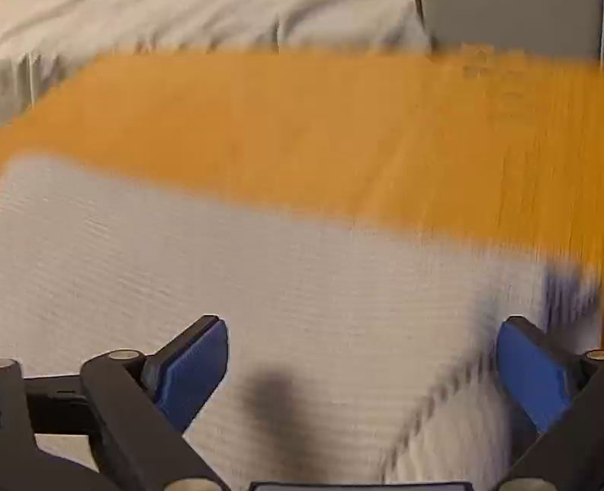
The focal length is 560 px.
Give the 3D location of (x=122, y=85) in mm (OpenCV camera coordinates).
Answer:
(-158, -135, 466)

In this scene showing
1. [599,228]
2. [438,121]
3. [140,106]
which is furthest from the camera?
[140,106]

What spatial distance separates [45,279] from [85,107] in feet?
0.84

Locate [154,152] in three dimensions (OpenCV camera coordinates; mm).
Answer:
(-98, -59, 365)

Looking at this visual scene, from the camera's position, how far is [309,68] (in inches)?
16.58

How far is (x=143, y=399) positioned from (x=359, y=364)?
9.7cm

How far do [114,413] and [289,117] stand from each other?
0.31 m

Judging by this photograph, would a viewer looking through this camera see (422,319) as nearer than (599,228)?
Yes

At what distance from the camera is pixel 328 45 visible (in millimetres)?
702

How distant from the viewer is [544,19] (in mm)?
579

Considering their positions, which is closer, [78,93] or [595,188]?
[595,188]

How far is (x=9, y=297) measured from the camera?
23.1 cm

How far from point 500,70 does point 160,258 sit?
0.27 meters

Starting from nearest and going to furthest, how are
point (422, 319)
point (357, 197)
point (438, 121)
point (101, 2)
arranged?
point (422, 319) → point (357, 197) → point (438, 121) → point (101, 2)

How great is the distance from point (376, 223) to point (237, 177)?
0.09 m

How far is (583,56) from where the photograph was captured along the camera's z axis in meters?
0.59

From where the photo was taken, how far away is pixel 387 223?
27.1 centimetres

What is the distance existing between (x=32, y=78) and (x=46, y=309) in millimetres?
910

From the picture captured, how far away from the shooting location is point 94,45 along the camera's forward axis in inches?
34.41

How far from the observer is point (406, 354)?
0.17 meters

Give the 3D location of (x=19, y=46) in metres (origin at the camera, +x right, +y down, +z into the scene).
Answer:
(-0.569, -0.374, 0.982)

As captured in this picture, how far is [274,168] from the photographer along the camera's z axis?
1.066 feet

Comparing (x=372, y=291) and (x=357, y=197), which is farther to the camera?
(x=357, y=197)
